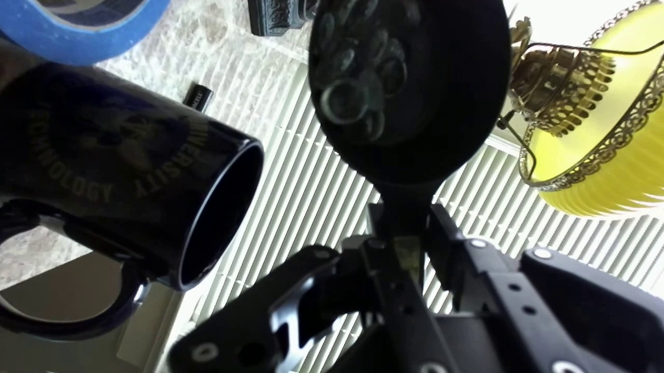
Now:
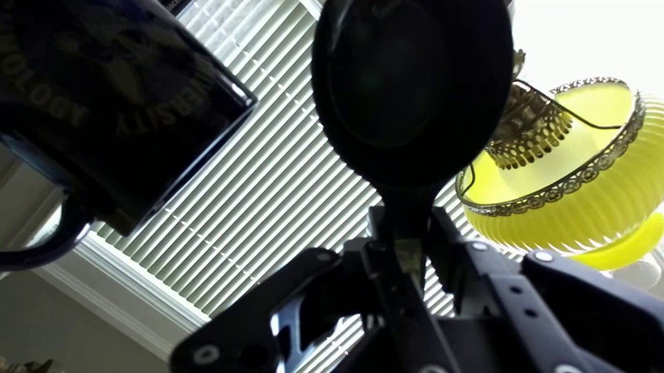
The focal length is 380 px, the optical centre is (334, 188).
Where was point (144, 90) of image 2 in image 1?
[151, 156]
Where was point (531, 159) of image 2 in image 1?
[584, 114]
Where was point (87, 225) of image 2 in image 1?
[141, 286]
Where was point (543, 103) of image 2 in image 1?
[571, 55]
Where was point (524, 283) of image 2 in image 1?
on the gripper
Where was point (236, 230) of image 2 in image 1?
hidden
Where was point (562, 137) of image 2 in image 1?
[608, 79]
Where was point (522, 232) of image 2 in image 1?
[607, 192]
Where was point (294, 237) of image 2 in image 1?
hidden
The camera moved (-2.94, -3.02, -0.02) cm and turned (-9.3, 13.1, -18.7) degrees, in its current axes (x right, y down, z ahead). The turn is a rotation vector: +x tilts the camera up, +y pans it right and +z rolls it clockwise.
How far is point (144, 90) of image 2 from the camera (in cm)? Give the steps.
Match in image 1: (151, 156)
Lens distortion: small
Without the rotation = (151, 156) rotated by (9.3, -13.1, 18.7) degrees = (55, -2)
Shift in y = -2 - 90 = -92 px
Pixels from centre = -2 - 188 = -190 px
Depth = (focal length × move down - pixels from centre × move ahead) / shift = (380 × (-3.02) - (-190) × (-0.02)) / (-92) = (-1147.6 - 3.8) / (-92) = -1151.4 / (-92) = 12.5 cm
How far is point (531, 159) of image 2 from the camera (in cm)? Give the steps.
Match in image 1: (584, 114)
Lens distortion: small
Without the rotation = (584, 114) rotated by (9.3, -13.1, 18.7) degrees = (498, 126)
Shift in x = 498 - 531 = -33 px
Pixels from centre = 498 - 334 = 164 px
Depth = (focal length × move right - pixels from centre × move ahead) / shift = (380 × (-2.94) - 164 × (-0.02)) / (-33) = (-1117.2 - (-3.28)) / (-33) = -1113.92 / (-33) = 33.8 cm
